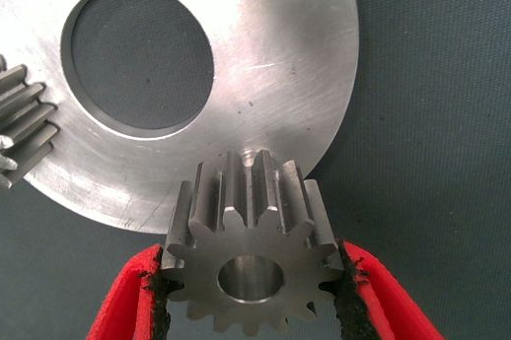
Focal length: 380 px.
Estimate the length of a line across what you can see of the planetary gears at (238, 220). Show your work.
True size ≈ 4.7 cm
Opposite edges: (220, 157), (270, 326)
Size in pixels = √((270 − 220)² + (326 − 157)²) = 176 px
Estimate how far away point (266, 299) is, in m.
0.091
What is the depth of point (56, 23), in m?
0.118
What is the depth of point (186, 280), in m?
0.089
